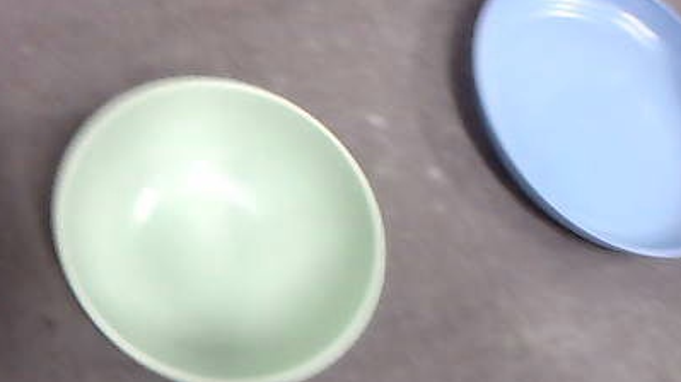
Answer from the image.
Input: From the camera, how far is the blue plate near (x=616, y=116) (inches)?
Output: 19.6 inches
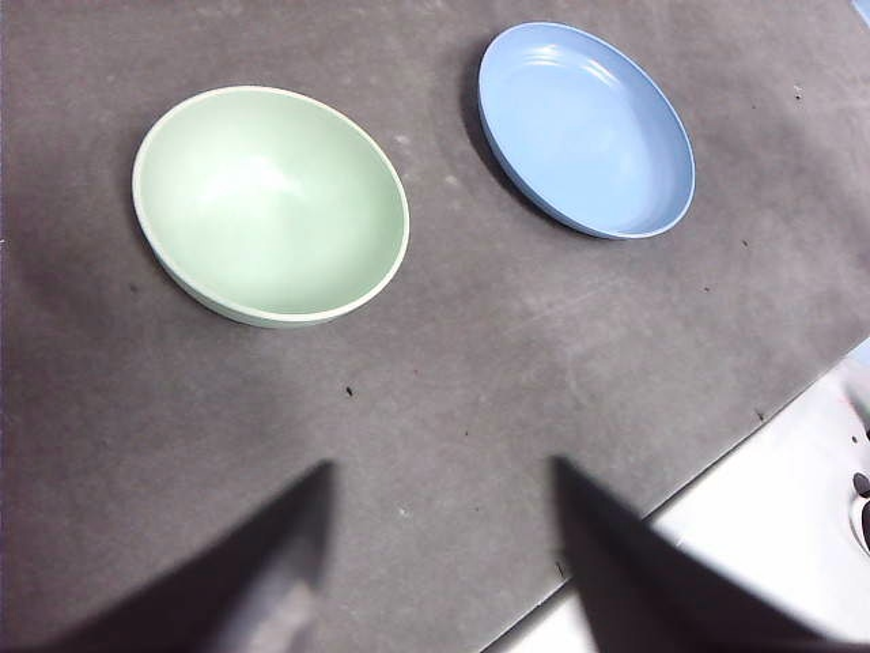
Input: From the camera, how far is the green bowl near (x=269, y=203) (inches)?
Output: 14.2 inches
